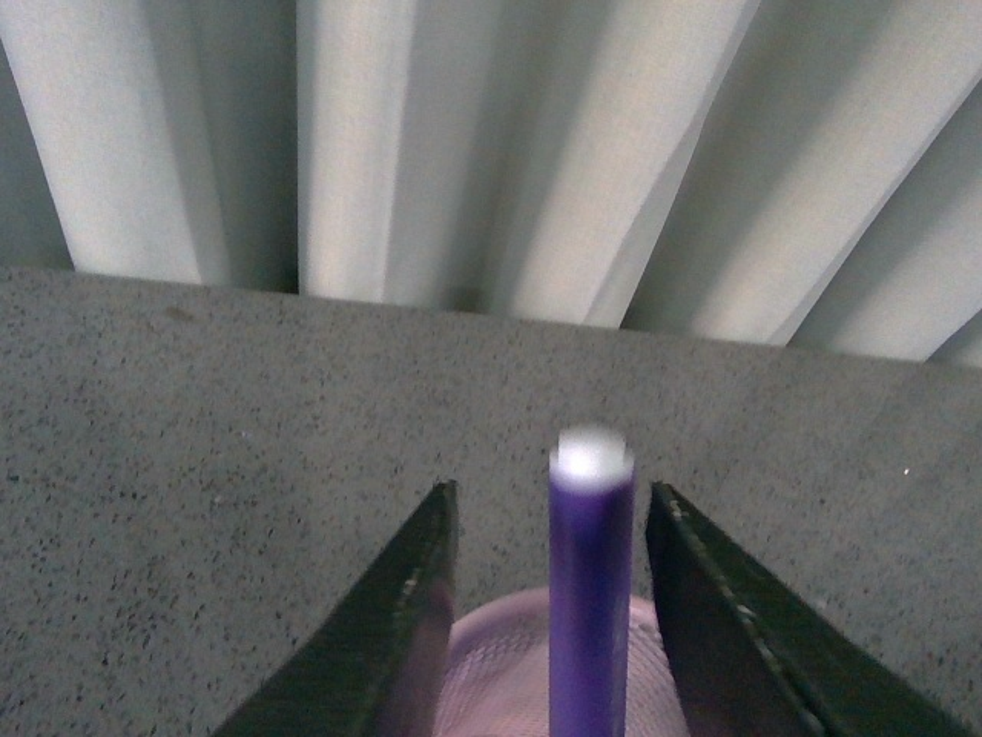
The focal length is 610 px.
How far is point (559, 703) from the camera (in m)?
0.10
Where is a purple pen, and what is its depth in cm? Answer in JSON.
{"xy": [591, 699], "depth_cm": 10.1}
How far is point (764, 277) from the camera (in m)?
0.38
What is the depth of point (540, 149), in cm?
33.1
